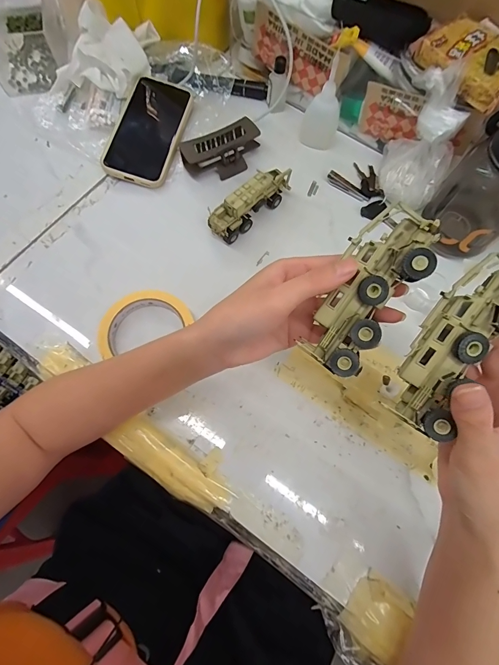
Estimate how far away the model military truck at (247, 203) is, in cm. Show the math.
Edge pixels: (213, 233), (291, 169)
Real size parallel to the image plane ≈ 12.1 cm
Size in the image = √((291 − 213)² + (233 − 169)²) = 101 px
Focal length ≈ 330 px
Depth = focal length × real size / size in the image = 330 × 12.1 / 101 = 39.5 cm
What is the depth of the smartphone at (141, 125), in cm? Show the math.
Edge pixels: (166, 83), (128, 181)
Real size parallel to the image plane ≈ 14.0 cm
Size in the image = √((166 − 128)² + (181 − 83)²) = 105 px
Depth = focal length × real size / size in the image = 330 × 14.0 / 105 = 44.0 cm
